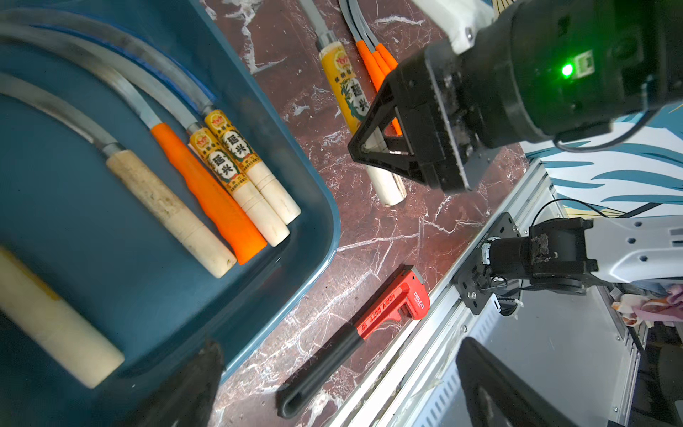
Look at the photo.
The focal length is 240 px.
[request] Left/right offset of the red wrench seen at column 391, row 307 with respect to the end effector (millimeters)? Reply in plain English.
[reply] Relative to the jaws, the side-to-side position of the red wrench seen at column 391, row 307 is 66 millimeters right.
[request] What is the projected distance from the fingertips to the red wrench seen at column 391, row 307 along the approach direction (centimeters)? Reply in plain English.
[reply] Depth-wise, along the approach, the red wrench seen at column 391, row 307 lies in front of the fingers by 15.9 centimeters.
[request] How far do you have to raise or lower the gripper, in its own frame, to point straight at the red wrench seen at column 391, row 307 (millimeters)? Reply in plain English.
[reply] For the arm to point straight at the red wrench seen at column 391, row 307, its up/down shift in the tool frame is 151 millimeters down.
